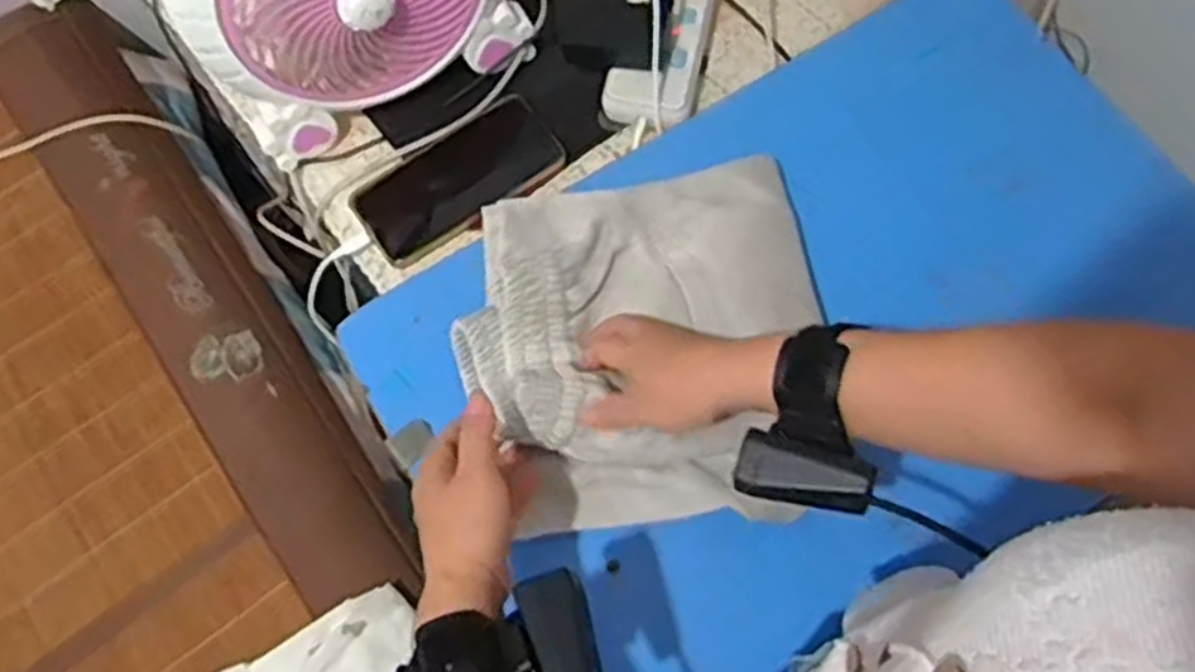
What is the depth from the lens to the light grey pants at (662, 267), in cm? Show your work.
Edges: (635, 186), (635, 525)
True size parallel to the image plane ≈ 22.9 cm
Size in pixels = 525 − 186 = 339 px
Focal length ≈ 940 px
Distance from the camera = focal length × true size / size in pixels = 940 × 22.9 / 339 = 63.5 cm
